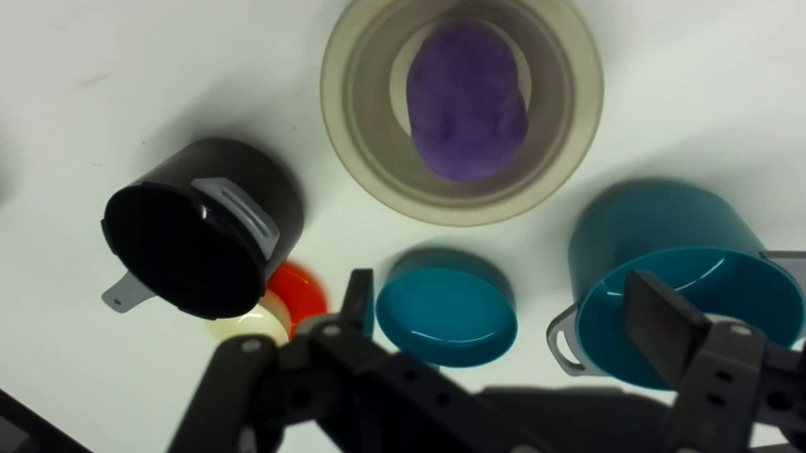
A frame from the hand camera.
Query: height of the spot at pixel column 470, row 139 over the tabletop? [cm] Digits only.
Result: 7
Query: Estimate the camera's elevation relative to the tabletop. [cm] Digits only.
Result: 29
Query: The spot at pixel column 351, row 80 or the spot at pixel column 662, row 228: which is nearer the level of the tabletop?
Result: spot at pixel column 351, row 80
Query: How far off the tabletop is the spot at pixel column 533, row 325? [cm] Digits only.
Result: 0
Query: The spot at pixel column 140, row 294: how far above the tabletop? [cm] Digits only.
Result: 8
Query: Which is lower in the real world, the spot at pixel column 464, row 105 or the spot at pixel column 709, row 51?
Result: spot at pixel column 709, row 51
